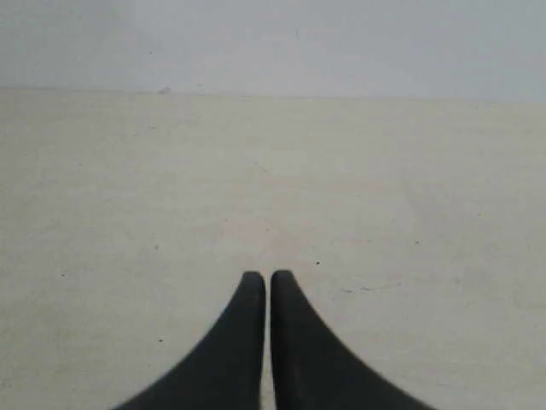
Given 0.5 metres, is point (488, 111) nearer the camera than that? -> no
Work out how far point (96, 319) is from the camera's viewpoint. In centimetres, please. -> 32.6 centimetres
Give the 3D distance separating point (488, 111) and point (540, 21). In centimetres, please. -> 13.0 centimetres
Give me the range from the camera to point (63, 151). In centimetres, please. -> 53.2 centimetres
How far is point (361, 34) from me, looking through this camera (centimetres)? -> 59.0 centimetres
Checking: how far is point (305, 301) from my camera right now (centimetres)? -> 9.4 centimetres
